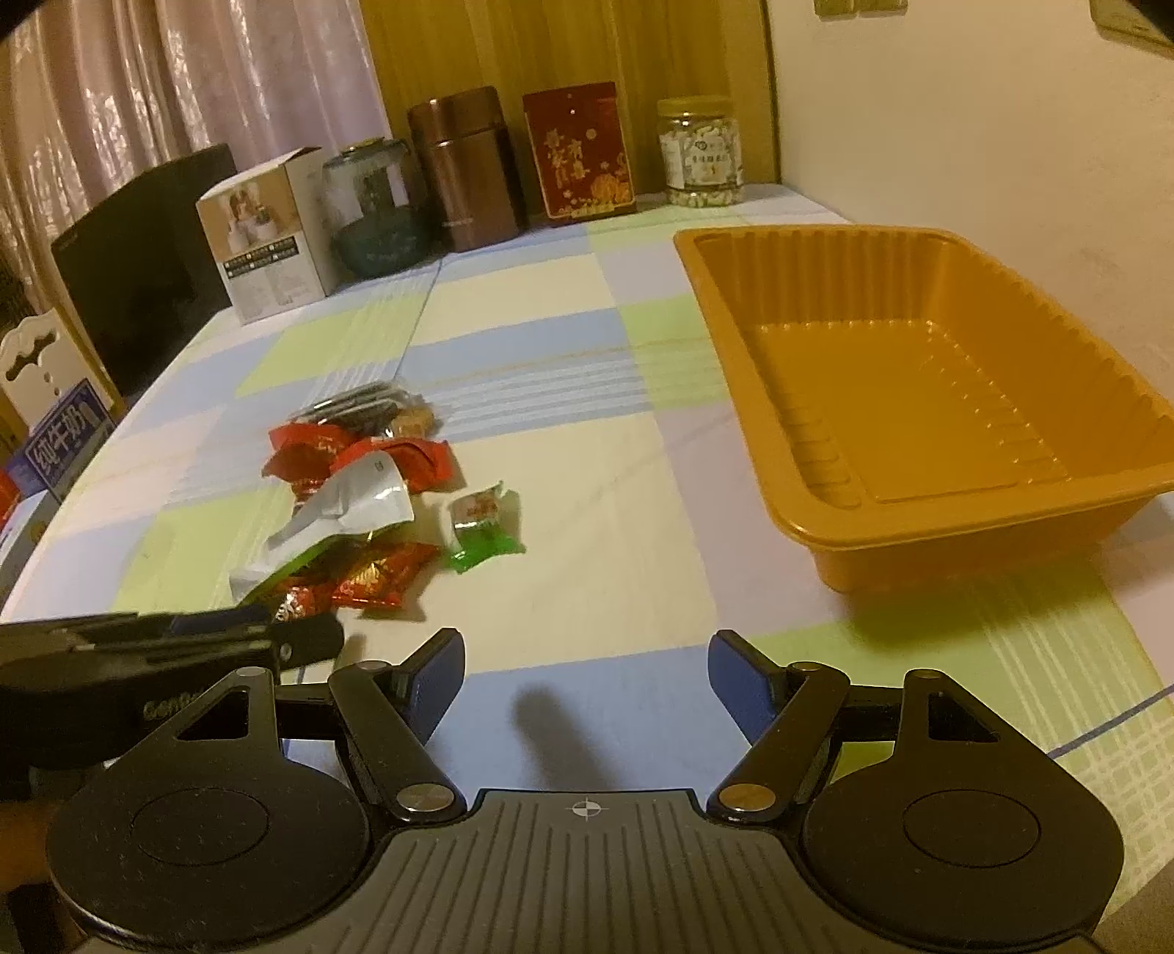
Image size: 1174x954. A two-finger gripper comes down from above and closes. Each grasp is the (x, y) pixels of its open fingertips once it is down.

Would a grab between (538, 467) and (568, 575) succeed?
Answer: No

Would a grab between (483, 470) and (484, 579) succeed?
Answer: Yes

